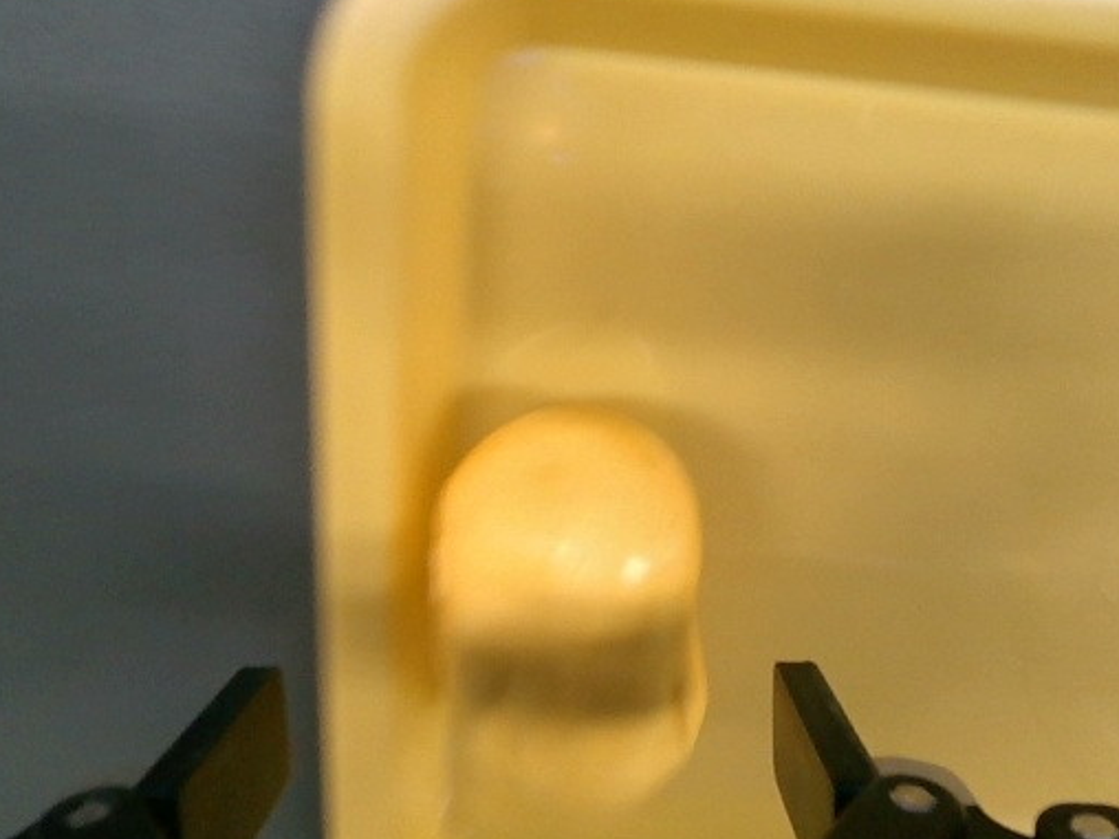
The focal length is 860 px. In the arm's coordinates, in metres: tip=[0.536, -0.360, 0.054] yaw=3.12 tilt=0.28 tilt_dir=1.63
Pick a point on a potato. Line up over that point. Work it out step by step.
Potato: at (562, 562)
Going straight down, the gripper lands at: (534, 691)
Error right in the image ≈ 0.006 m
Error up in the image ≈ 0.029 m
Image right, in the arm's axes = (cos(yaw), sin(yaw)) = (cos(3.12), sin(3.12)) = (-1.000, 0.022)
Image up, in the arm's axes = (-sin(yaw), cos(yaw)) = (-0.022, -1.000)
Move = error right · image right + error up · image up = 0.006 · (-1.000, 0.022) + 0.029 · (-0.022, -1.000) = (-0.007, -0.029) m
New position = tip + move = (0.536, -0.360) + (-0.007, -0.029) = (0.529, -0.389) m
Distance to move = √((-0.007)² + (-0.029)²) = 0.030 m
Lined up to begin with (within 0.02 m)? 0.030 ≥ 0.02, so no
